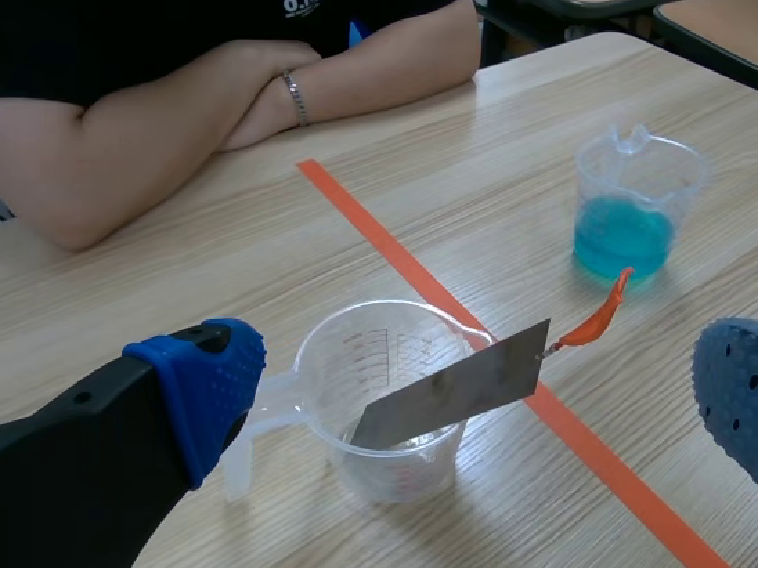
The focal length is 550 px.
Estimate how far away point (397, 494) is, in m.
0.301
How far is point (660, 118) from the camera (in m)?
0.619
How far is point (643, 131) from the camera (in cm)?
43.5
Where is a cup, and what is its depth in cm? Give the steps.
Pixel: (642, 180)
Opposite edges: (590, 268), (657, 137)
Apparent size = √((657 - 590)² + (268 - 137)²) = 147 px
True size ≈ 11.6 cm
Depth = focal length × true size / apparent size = 550 × 11.6 / 147 = 43.4 cm
